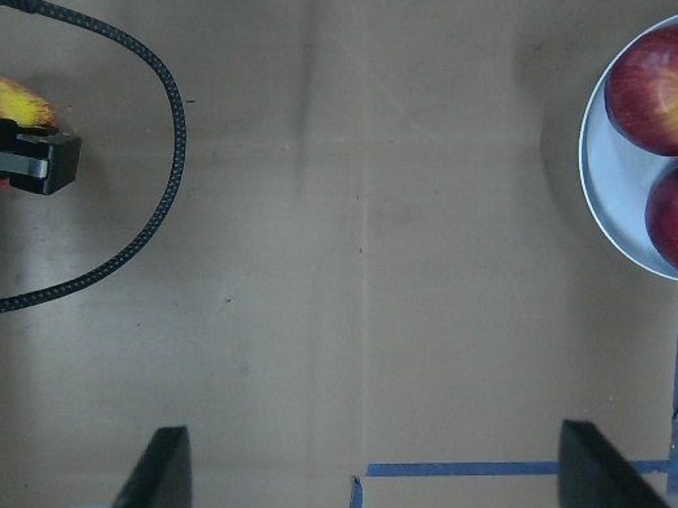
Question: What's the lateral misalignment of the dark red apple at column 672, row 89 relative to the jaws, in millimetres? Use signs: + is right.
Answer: 187

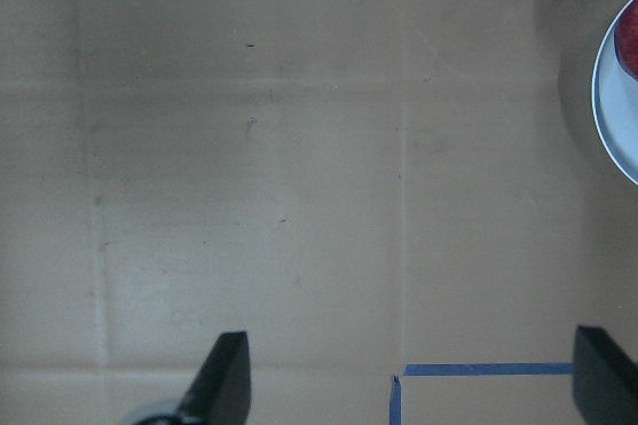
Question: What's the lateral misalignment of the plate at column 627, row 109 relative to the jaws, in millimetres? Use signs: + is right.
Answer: 187

